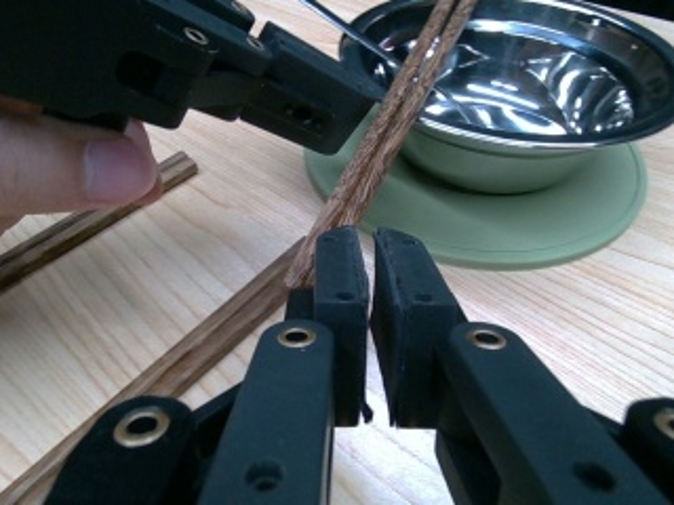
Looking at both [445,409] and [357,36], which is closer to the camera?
[445,409]

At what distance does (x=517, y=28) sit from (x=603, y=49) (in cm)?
4.3

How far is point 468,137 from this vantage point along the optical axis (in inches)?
5.94

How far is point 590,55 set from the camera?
0.700ft

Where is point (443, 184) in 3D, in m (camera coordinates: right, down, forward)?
(0.047, -0.030, 0.203)

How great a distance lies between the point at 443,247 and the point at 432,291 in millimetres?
109

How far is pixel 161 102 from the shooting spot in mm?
94

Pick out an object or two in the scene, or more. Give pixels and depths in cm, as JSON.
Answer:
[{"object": "round green mat", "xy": [514, 226], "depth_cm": 18.8}, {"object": "steel bowl", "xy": [533, 81], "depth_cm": 22.6}]

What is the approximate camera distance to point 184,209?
7.92 inches

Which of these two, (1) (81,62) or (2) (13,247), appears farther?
(2) (13,247)

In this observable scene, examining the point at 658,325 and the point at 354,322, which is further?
the point at 658,325

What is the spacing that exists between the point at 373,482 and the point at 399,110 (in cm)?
10.9

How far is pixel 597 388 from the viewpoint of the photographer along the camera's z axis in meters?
0.15

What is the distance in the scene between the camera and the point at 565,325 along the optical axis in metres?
0.16

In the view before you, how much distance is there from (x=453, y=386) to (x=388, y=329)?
0.02m

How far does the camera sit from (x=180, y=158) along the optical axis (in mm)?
216

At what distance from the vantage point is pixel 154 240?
7.41 inches

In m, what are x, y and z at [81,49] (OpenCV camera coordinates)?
(-0.046, -0.036, 0.080)
